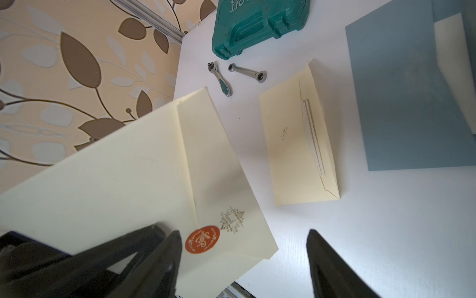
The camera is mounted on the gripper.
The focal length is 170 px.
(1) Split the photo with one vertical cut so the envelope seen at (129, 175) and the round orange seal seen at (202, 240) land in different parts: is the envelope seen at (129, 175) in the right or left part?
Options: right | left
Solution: left
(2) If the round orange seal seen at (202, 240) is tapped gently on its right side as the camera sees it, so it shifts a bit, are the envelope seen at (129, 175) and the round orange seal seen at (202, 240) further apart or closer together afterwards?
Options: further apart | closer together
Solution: closer together
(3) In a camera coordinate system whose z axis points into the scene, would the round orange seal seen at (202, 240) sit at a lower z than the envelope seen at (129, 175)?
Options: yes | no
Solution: no
